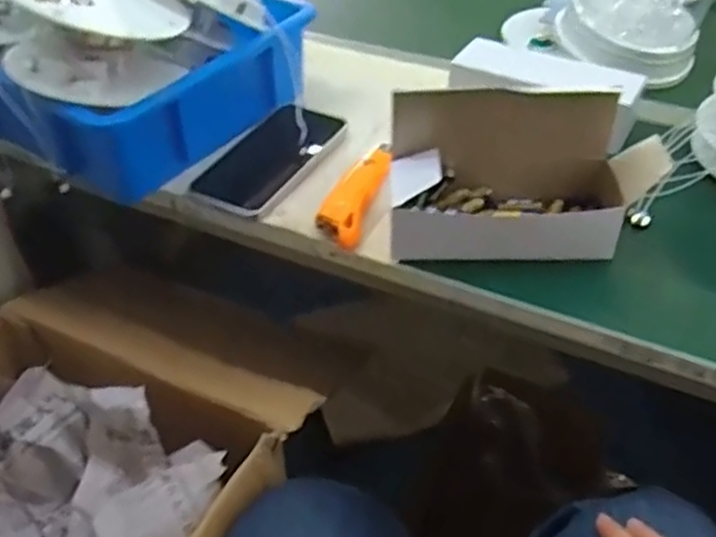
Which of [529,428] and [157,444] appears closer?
[157,444]

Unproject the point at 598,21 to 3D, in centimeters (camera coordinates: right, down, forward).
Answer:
(25.1, -25.7, 75.8)

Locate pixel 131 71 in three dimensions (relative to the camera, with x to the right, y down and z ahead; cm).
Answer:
(-19.4, -16.9, 62.3)

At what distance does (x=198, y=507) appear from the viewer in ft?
1.982

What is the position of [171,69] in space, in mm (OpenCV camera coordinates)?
(-166, -177, 646)

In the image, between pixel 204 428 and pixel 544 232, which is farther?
pixel 204 428

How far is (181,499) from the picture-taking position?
1.991 feet

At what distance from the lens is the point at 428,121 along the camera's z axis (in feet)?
1.856

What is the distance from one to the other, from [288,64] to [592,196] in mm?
305

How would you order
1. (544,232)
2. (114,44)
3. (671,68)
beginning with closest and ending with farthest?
1. (544,232)
2. (114,44)
3. (671,68)

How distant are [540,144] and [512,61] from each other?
0.153 m

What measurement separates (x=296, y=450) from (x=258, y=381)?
2.238 ft

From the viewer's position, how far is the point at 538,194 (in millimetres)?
591

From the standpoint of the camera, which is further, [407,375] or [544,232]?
[407,375]

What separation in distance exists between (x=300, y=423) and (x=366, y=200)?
207 millimetres

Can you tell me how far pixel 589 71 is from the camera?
26.69 inches

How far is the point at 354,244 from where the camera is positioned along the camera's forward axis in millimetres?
575

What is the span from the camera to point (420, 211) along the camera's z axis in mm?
544

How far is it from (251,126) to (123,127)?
152mm

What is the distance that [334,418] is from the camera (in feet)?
4.694

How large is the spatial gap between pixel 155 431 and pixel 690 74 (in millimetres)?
663

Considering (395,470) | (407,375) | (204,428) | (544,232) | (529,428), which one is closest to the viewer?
(544,232)

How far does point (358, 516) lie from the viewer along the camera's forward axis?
571 mm
